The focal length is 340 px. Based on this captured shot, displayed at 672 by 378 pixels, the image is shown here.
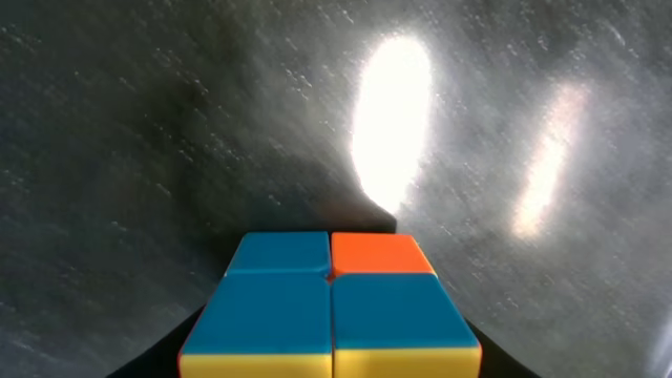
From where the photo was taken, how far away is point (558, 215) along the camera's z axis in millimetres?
113

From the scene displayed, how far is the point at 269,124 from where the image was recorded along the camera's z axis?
3.45 inches

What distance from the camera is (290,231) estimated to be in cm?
9.9

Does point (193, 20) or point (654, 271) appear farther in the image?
point (654, 271)

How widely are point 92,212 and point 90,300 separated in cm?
2.7

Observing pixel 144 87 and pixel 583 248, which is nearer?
pixel 144 87

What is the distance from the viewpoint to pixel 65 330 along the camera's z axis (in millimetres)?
97

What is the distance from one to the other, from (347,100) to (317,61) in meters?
0.012

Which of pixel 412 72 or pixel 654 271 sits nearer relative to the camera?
pixel 412 72

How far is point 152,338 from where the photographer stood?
10.3cm

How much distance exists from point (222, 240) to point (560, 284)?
11.8cm

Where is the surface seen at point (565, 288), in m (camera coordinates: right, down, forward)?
(0.084, 0.035, 0.125)

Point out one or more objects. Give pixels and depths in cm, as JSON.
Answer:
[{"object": "small plastic puzzle cube", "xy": [331, 314], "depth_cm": 6.9}]

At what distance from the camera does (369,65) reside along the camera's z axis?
0.087 meters

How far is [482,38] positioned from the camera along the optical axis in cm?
8.9

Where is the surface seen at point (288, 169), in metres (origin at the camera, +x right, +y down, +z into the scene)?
(-0.013, -0.006, 0.092)

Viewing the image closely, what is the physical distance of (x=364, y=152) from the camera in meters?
0.094

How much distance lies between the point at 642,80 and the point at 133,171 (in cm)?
14.6
